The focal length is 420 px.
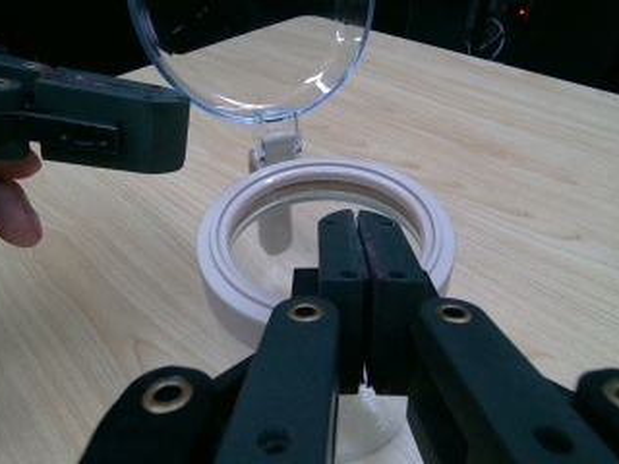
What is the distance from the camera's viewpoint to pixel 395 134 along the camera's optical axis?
0.353 meters

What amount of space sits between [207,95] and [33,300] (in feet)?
0.561

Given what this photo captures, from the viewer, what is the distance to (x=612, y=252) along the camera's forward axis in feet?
0.798

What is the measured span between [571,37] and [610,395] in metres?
1.621

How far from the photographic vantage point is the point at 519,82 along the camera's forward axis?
1.388ft

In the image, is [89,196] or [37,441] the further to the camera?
[89,196]

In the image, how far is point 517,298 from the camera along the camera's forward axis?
8.67 inches

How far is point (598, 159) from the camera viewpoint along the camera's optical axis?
31.5 cm

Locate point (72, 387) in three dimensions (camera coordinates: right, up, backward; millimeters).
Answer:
(-108, -71, -192)

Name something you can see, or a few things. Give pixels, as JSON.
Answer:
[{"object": "lid", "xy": [250, 58]}]

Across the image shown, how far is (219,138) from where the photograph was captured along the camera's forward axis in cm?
35.7

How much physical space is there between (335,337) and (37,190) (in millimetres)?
318

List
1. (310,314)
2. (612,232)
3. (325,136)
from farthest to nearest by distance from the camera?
1. (325,136)
2. (612,232)
3. (310,314)

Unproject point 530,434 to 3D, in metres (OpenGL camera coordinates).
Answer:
(0.025, -0.023, -0.046)

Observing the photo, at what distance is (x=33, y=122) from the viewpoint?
113 millimetres

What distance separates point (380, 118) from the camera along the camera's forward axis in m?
0.373

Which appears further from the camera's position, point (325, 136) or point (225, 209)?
point (325, 136)

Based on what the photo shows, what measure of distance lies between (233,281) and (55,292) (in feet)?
0.565
